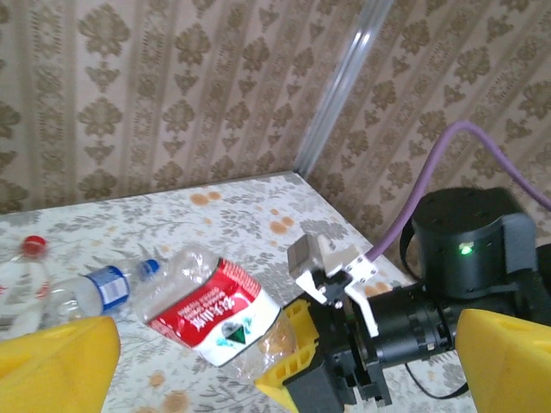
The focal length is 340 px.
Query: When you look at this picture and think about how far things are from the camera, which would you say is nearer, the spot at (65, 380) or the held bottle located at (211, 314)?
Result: The spot at (65, 380)
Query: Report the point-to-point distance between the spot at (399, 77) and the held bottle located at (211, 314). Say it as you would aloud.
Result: Twenty-eight inches
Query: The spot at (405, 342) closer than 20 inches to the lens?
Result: Yes
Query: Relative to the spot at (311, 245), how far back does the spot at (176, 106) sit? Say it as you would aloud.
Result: Fifteen inches
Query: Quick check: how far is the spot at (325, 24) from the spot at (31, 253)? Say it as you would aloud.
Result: Twenty-seven inches
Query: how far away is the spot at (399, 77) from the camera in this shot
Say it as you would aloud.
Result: Thirty inches
